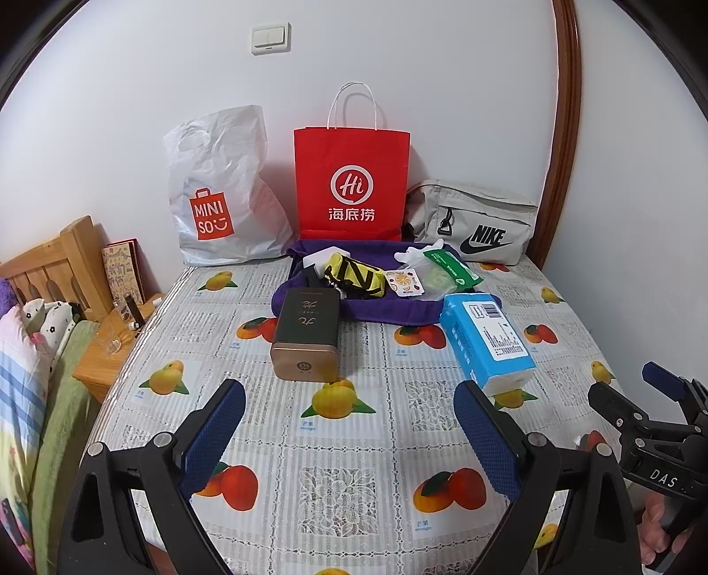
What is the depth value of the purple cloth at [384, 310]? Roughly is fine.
The distance from the camera to the purple cloth at [384, 310] is 42 cm.

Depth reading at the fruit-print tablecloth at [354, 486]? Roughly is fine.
Measured from the camera, the fruit-print tablecloth at [354, 486] is 24 cm away.

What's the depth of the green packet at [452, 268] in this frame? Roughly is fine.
The green packet at [452, 268] appears at a camera distance of 47 cm.

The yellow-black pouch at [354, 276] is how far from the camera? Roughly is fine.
The depth at the yellow-black pouch at [354, 276] is 47 cm.

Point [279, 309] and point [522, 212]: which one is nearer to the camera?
Checking point [279, 309] against point [522, 212], the one with less depth is point [279, 309].

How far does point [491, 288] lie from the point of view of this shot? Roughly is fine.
Point [491, 288] sits 53 cm from the camera.

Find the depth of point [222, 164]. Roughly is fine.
Seen from the camera, point [222, 164] lies at a depth of 40 cm.

